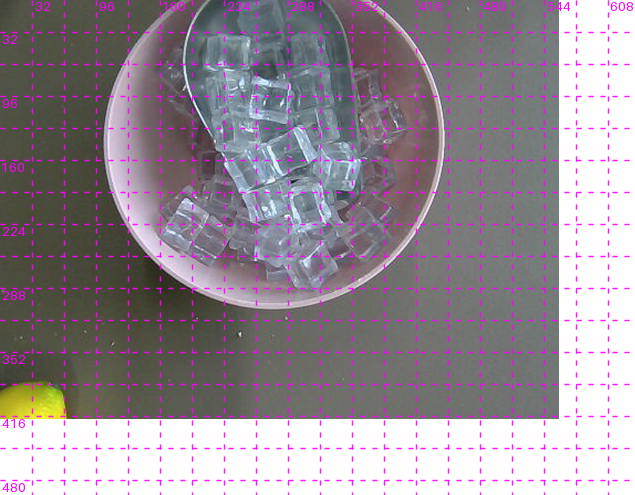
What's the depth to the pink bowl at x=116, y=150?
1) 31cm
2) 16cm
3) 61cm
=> 1)
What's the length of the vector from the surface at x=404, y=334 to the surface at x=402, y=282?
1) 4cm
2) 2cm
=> 1)
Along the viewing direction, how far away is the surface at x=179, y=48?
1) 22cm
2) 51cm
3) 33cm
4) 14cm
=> 3)
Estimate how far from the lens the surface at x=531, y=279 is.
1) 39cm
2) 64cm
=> 1)
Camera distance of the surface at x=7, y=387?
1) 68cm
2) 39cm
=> 2)
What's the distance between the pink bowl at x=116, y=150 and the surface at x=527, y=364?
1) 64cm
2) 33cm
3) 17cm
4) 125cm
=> 2)
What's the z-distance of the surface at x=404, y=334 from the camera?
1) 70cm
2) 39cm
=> 2)
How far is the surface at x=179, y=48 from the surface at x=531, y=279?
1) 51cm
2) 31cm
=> 2)
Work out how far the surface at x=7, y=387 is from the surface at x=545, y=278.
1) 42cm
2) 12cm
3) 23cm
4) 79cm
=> 1)
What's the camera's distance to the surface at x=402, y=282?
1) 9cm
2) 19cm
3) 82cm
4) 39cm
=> 4)
